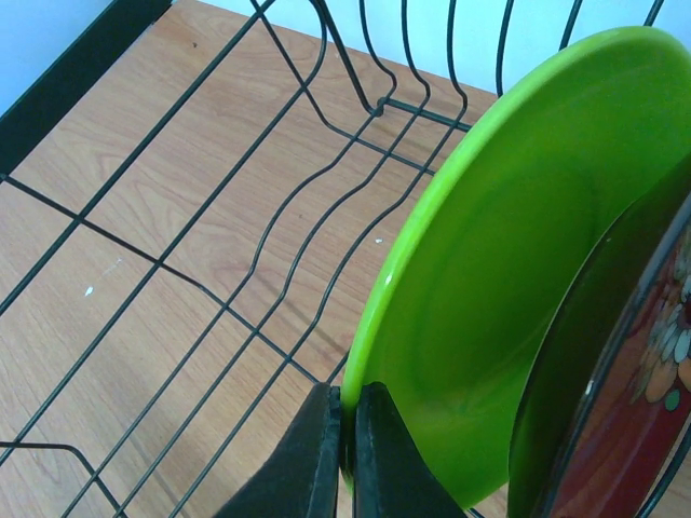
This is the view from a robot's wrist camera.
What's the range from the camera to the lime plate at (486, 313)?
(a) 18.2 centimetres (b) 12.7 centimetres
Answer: (b) 12.7 centimetres
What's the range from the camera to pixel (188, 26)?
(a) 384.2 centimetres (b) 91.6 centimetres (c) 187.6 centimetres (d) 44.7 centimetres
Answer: (d) 44.7 centimetres
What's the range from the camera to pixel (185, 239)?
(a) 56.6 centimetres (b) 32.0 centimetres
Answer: (b) 32.0 centimetres
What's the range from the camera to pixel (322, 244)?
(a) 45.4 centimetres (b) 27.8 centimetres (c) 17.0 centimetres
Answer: (b) 27.8 centimetres
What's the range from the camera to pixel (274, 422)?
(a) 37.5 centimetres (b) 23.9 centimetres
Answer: (b) 23.9 centimetres
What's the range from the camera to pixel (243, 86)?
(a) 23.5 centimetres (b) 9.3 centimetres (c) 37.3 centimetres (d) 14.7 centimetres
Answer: (c) 37.3 centimetres
